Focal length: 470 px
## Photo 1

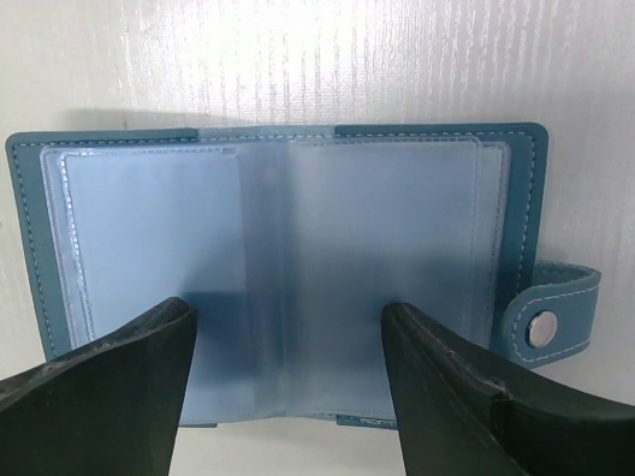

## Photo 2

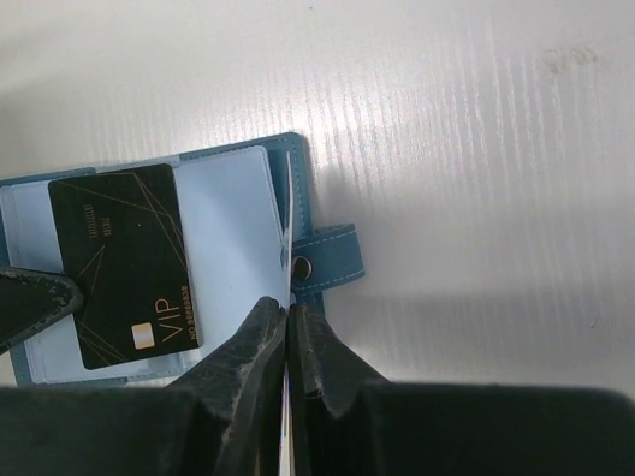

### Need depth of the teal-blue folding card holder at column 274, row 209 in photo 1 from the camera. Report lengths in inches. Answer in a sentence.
The depth of the teal-blue folding card holder at column 274, row 209 in photo 1 is 5.6 inches.

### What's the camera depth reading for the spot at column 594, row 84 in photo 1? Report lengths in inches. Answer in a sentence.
The range from the camera to the spot at column 594, row 84 in photo 1 is 5.6 inches.

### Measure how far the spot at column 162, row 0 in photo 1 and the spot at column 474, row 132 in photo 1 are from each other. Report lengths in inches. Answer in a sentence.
In the real scene, the spot at column 162, row 0 in photo 1 and the spot at column 474, row 132 in photo 1 are separated by 4.1 inches, point to point.

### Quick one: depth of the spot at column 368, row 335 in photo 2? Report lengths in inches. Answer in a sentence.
Looking through the camera, the spot at column 368, row 335 in photo 2 is about 7.8 inches away.

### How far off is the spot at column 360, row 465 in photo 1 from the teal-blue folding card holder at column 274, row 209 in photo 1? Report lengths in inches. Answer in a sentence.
The teal-blue folding card holder at column 274, row 209 in photo 1 and the spot at column 360, row 465 in photo 1 are 4.4 inches apart.

